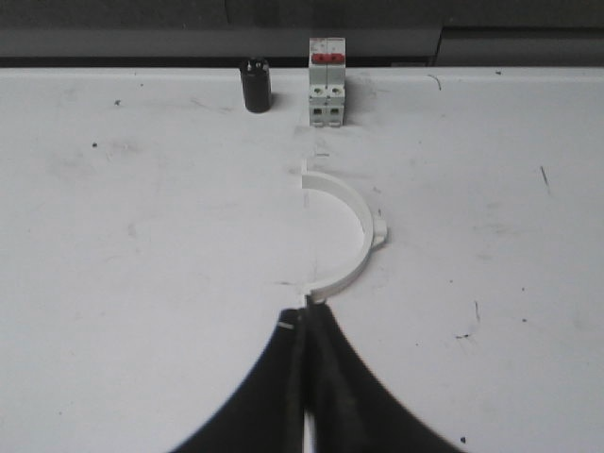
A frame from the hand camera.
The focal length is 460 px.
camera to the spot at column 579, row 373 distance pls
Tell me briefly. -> Estimated at 33.7 cm.
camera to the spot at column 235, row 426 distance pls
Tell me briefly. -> Estimated at 6.7 cm.
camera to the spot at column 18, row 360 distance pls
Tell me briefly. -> Estimated at 35.4 cm.
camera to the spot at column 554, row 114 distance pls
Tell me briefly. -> Estimated at 48.2 cm.
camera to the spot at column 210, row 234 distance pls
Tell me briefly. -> Estimated at 41.3 cm.
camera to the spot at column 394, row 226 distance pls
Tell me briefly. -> Estimated at 41.3 cm.
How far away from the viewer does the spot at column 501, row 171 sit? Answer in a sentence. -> The depth is 44.2 cm.
